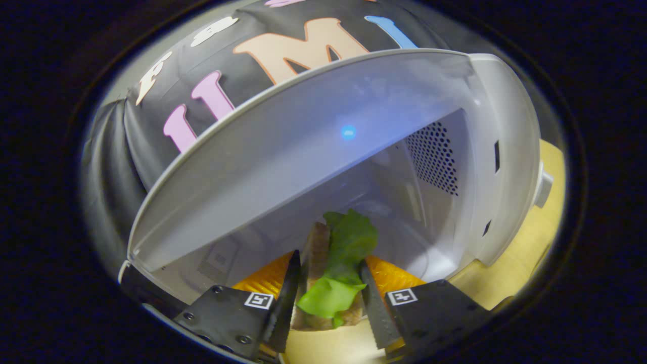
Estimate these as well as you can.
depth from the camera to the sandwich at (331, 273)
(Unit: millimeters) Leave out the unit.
93
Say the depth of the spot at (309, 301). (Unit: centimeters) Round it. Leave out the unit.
7
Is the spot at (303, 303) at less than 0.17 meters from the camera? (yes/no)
yes
